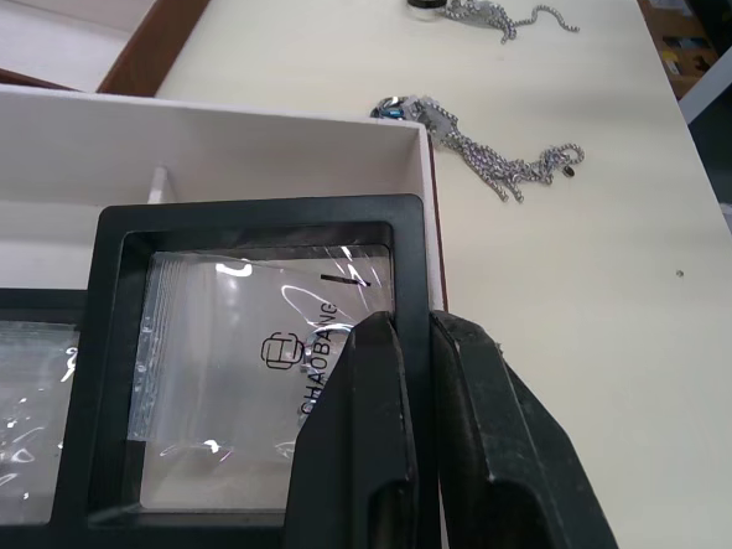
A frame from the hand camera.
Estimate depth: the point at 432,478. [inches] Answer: About 3.1 inches
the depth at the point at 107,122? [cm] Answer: About 13.7 centimetres
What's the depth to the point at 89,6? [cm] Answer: About 21.0 centimetres
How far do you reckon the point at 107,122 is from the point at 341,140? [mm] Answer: About 66 millimetres
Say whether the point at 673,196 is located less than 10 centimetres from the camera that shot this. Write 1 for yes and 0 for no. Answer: 0
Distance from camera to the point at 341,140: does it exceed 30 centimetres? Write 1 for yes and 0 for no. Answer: 0
